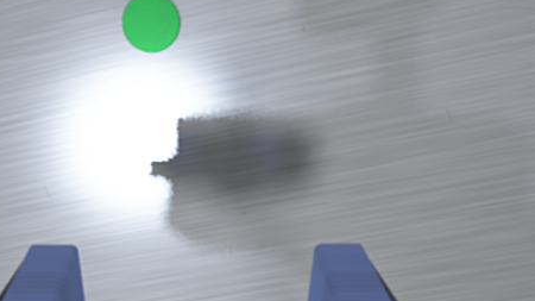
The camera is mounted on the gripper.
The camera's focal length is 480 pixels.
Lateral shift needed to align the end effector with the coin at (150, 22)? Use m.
0.017 m left.

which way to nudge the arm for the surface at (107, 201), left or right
Left.

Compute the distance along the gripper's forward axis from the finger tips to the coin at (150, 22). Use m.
0.112 m.

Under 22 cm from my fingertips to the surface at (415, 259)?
Yes.

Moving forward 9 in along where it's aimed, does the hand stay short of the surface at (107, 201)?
No.

